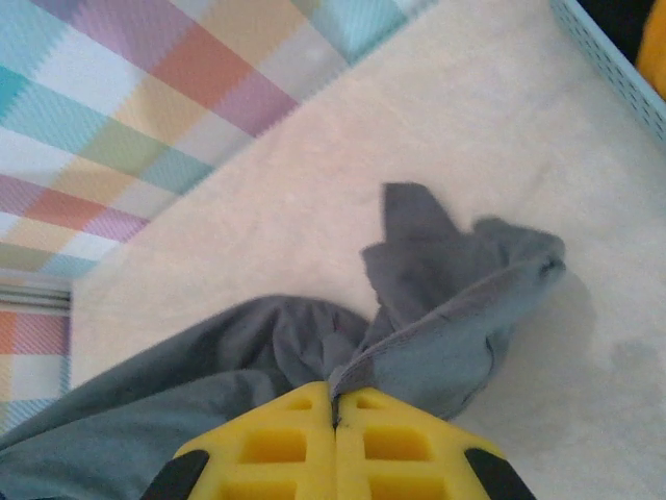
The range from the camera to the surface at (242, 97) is 54.3 cm.
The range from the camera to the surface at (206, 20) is 44.1 cm.
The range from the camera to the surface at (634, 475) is 28.0 cm.
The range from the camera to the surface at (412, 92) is 45.5 cm.
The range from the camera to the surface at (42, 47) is 42.2 cm.
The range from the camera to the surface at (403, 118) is 45.5 cm.
